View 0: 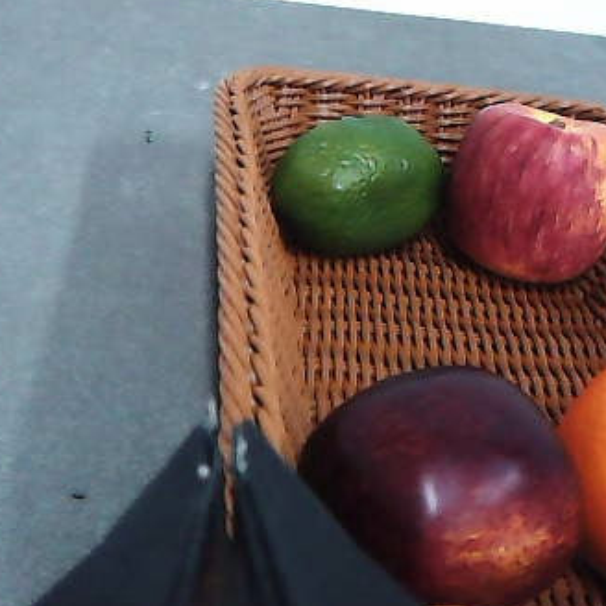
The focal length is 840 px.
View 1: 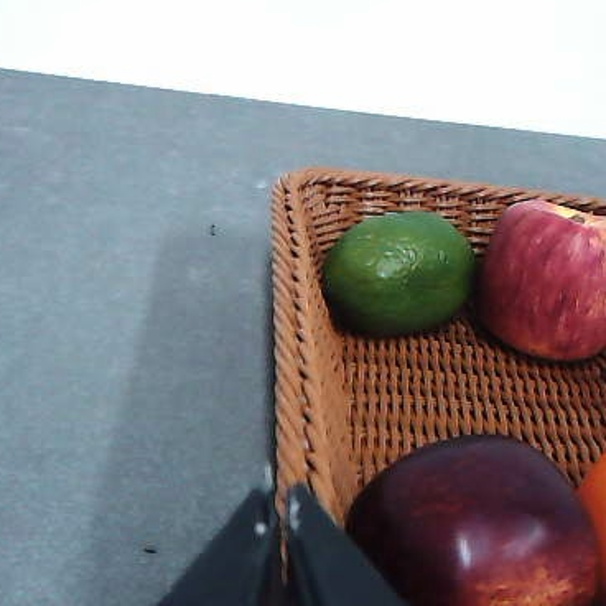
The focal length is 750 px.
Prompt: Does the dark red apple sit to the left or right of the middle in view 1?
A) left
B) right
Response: B) right

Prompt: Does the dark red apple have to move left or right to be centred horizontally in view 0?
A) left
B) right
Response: A) left

